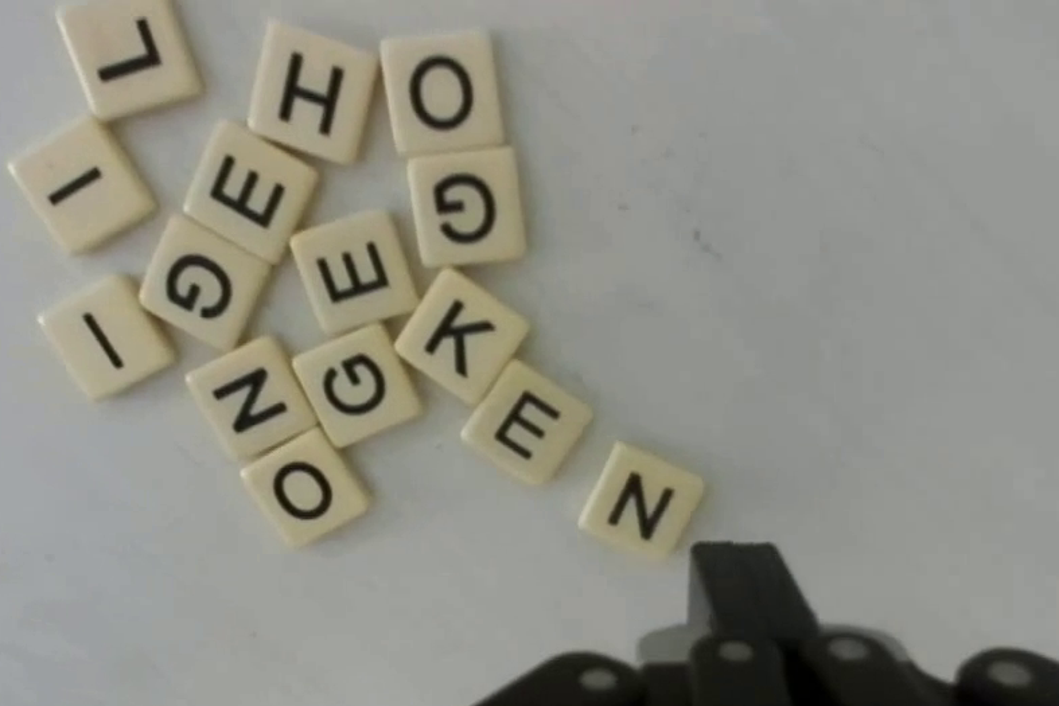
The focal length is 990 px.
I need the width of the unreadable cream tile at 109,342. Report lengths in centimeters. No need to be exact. 2
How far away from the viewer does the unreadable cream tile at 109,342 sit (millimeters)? 184
